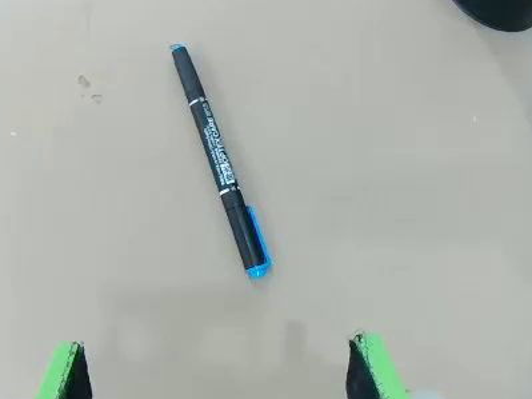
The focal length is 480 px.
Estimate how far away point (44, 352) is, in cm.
25.8
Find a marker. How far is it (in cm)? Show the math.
Pixel: (239, 212)
Endpoints: (182, 45), (261, 275)
Size in the image = sqrt((261 - 182)**2 + (275 - 45)**2) = 243 px
Physical size ~ 13.1 cm
Distance = focal length * physical size / size in the image = 480 * 13.1 / 243 = 25.9 cm
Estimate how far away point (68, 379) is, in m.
0.118
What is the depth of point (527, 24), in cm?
23.1
